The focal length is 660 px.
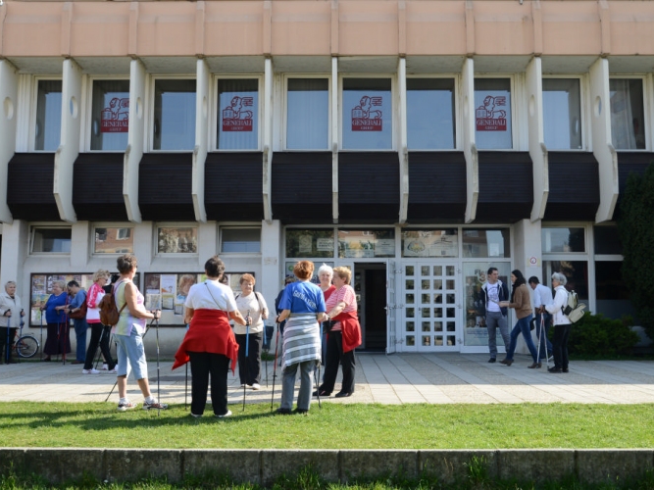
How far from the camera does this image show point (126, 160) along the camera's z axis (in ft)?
53.5

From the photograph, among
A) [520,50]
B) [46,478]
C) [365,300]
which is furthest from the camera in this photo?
[365,300]

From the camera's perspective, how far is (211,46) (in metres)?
16.6

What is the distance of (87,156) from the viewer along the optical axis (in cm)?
1710

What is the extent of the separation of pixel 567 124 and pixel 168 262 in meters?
11.2

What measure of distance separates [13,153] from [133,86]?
3.68 m

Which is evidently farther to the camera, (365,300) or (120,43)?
(365,300)

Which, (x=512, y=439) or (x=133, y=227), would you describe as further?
(x=133, y=227)

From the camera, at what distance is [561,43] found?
53.8 feet

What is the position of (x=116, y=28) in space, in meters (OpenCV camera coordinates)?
(-5.31, -5.44, 16.66)

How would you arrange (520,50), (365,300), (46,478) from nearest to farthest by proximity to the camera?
(46,478) → (520,50) → (365,300)

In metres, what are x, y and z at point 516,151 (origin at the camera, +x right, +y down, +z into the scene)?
(4.87, -2.41, 17.01)

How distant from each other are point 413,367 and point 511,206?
5.33 meters

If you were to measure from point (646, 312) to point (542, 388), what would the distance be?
711 cm

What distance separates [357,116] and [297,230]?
3.45 meters

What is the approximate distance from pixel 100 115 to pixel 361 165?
23.8 feet

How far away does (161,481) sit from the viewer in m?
5.66

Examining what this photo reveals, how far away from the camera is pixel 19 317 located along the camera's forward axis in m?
15.0

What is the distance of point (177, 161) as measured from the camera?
16.9m

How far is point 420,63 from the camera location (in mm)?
16944

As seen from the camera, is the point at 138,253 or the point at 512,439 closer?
the point at 512,439

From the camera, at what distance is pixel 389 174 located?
1649cm

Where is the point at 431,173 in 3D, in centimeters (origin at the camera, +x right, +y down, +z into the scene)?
(262, -178, 1652)
